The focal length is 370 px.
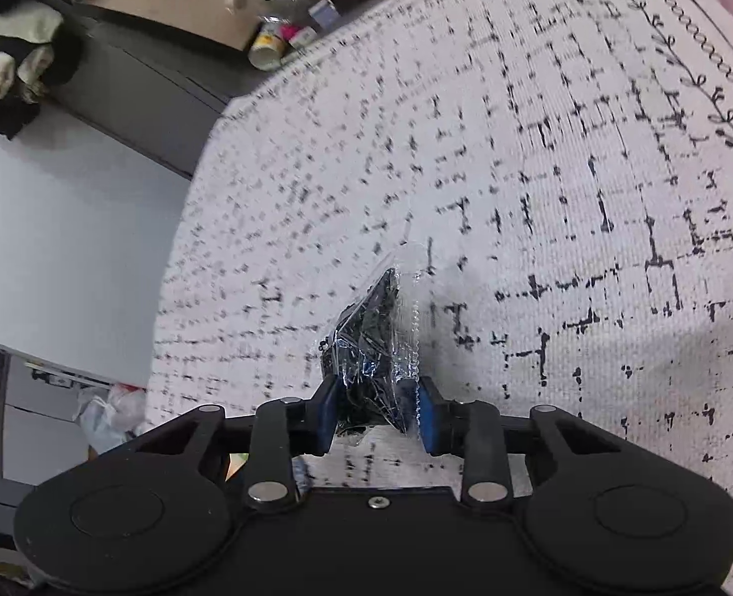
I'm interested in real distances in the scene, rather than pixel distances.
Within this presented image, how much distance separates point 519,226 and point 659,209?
0.072 metres

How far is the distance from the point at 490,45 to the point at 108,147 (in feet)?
4.911

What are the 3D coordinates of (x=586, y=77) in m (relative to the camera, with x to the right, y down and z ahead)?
(0.129, -0.130, 0.165)

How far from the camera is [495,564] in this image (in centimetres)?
4.0

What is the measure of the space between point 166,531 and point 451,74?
30.0 cm

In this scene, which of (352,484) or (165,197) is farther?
(165,197)

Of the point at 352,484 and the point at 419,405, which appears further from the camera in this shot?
the point at 352,484

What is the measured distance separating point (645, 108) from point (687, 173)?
0.155 feet

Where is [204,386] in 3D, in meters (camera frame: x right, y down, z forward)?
(-0.159, 0.086, 0.336)

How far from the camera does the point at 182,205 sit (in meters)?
1.424

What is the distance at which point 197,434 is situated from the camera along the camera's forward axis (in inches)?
3.00

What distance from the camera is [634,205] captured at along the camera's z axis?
0.437 feet

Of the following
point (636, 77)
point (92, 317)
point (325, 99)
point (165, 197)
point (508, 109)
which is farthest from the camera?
point (165, 197)

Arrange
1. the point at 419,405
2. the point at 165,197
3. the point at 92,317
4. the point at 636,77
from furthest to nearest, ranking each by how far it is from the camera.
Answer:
the point at 165,197, the point at 92,317, the point at 636,77, the point at 419,405

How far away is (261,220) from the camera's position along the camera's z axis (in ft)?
1.126

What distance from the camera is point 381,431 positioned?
0.641 feet

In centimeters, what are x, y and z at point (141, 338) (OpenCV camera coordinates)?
(-83.4, 15.1, 120.8)

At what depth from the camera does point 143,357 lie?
3.948 ft

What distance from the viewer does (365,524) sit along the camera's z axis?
0.051 meters

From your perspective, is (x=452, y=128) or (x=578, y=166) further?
(x=452, y=128)

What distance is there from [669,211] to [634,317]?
0.052 meters

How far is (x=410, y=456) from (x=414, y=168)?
17.7cm

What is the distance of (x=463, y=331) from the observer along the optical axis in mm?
179
